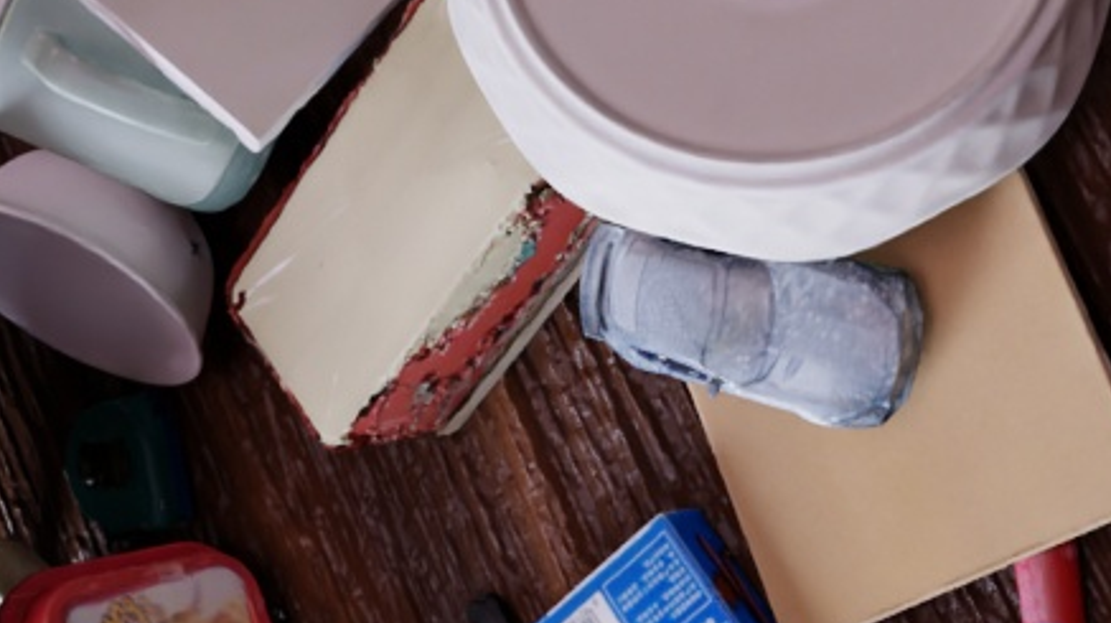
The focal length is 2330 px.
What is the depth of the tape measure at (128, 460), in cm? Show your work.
Edge pixels: (131, 391), (130, 546)
Real size ≈ 6.3 cm
Apparent size = √((131 - 130)² + (546 - 391)²) = 155 px
Distance = focal length · real size / apparent size = 2330 · 6.3 / 155 = 94.7 cm
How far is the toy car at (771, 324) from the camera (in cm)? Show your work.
Edge pixels: (577, 302), (922, 354)
Real size ≈ 11.2 cm
Apparent size = √((922 - 577)² + (354 - 302)²) = 349 px
Distance = focal length · real size / apparent size = 2330 · 11.2 / 349 = 74.8 cm
